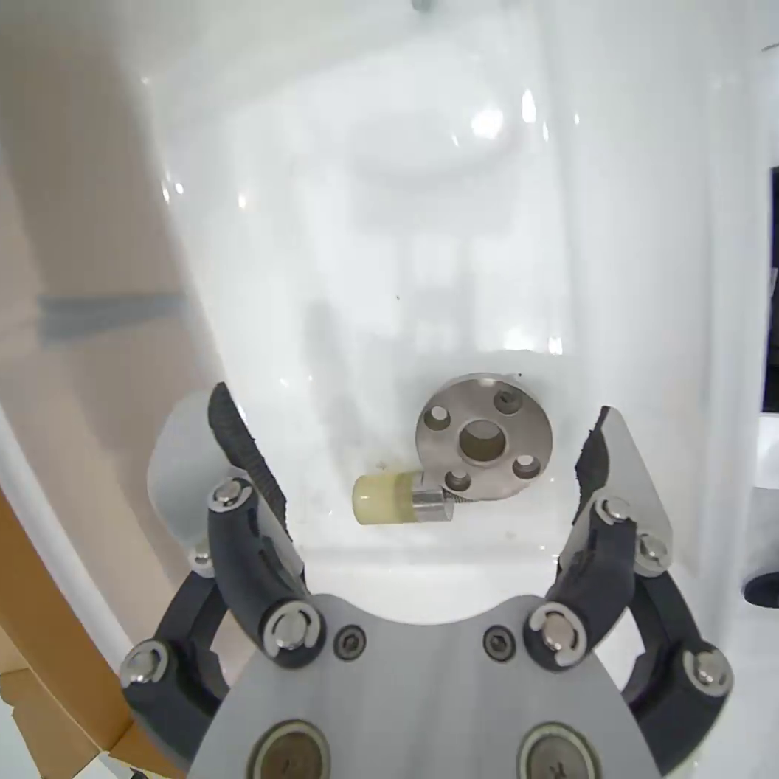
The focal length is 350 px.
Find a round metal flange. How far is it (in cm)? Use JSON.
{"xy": [482, 445], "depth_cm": 14.9}
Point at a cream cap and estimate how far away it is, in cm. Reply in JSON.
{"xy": [400, 500], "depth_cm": 17.0}
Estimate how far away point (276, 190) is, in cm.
15.2
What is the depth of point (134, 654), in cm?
6.5
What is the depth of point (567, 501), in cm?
17.0
